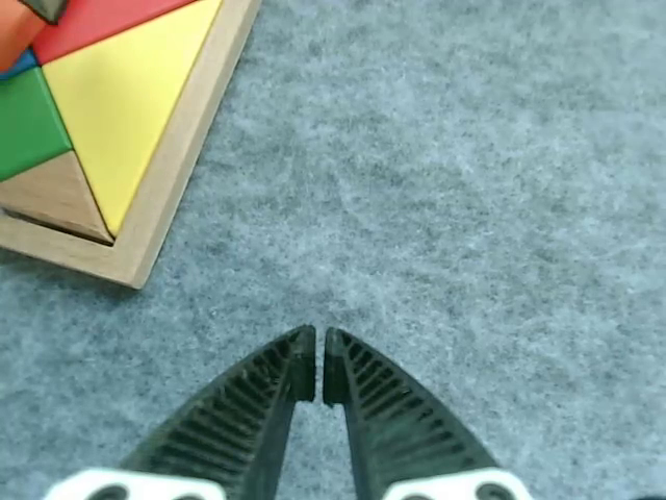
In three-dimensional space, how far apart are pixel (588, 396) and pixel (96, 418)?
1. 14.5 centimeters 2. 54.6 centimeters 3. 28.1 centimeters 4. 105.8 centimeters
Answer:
1
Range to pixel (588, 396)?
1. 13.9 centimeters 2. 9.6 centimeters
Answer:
1
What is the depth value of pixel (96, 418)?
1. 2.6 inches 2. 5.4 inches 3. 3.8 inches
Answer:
2
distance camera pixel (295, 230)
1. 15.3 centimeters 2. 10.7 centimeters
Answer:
1
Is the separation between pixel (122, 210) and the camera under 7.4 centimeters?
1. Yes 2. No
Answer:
2
